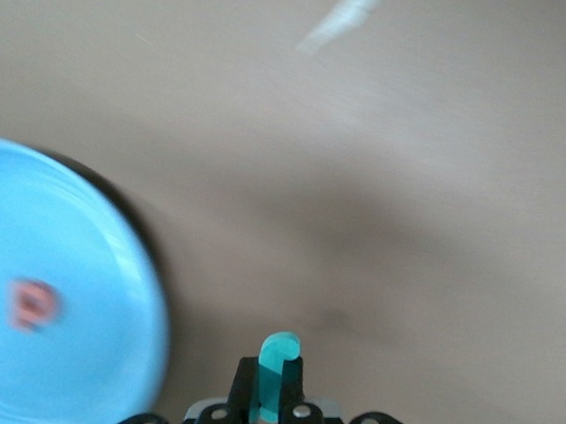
Question: What distance is the blue plate at (81, 233) from the camera at? Roughly is fine.
Answer: 25 centimetres

Question: How far away does the surface at (26, 264) sit from the point where this was shot? Roughly is fine.
Answer: 26 centimetres

Question: For this image, determine the depth of the surface at (322, 366). Roughly is fine.
Answer: 24 centimetres

Question: depth from camera for the surface at (287, 178)
Roughly is fine.
Answer: 23 centimetres

Question: Is the surface at (508, 159) less than 9 centimetres out from the lens? True or false?
Answer: False

